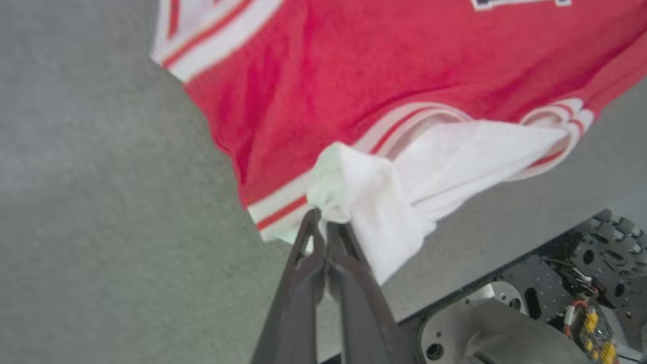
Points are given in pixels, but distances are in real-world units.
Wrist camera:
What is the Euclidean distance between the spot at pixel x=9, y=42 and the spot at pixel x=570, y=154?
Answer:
32.9cm.
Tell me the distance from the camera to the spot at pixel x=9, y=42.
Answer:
13.5cm.
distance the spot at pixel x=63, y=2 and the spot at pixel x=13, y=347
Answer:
18.7cm.
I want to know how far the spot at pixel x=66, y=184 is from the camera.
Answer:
14.2cm.
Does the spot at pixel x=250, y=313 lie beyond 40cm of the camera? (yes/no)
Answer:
No.
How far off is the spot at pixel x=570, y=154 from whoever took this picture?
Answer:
18.4cm.
